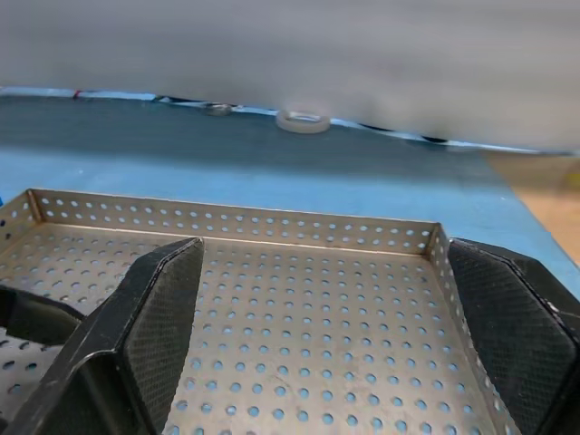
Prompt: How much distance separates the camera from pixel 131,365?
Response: 2.4 in

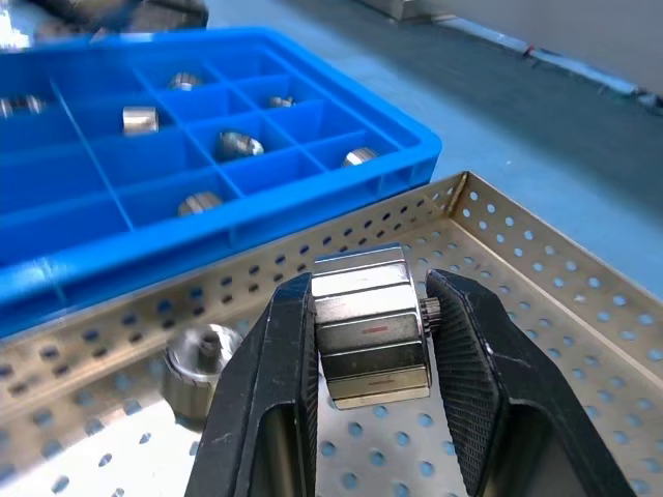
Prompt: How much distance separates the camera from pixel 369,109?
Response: 11.2 in

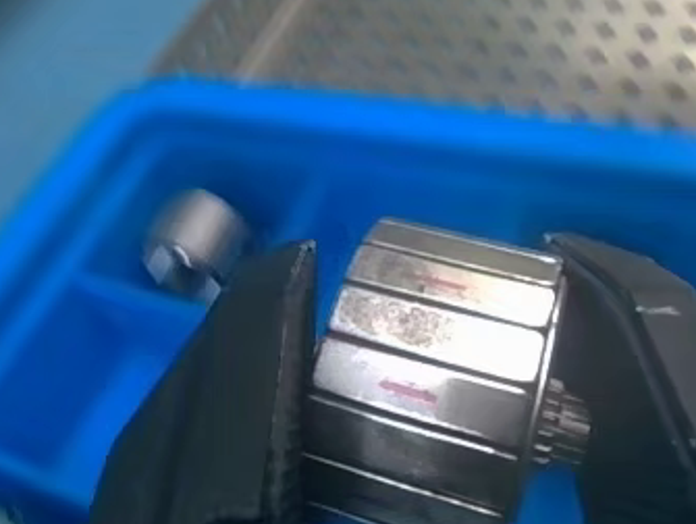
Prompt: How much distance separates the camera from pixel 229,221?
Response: 9.1 in

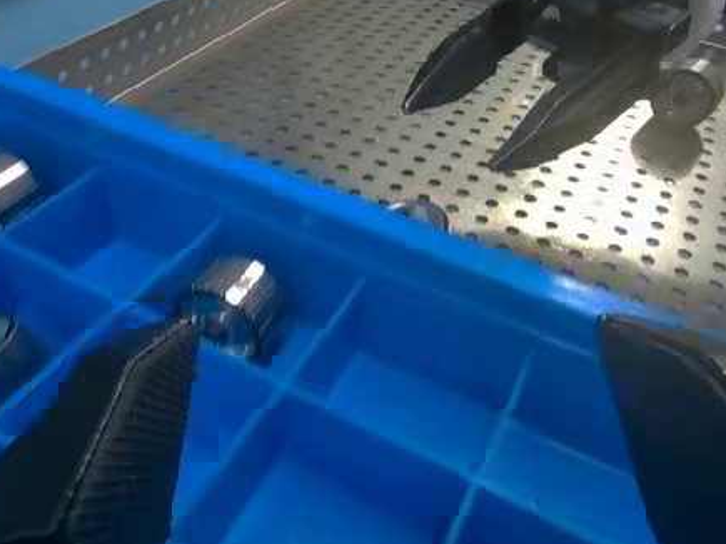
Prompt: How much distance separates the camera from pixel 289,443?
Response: 7.3 in

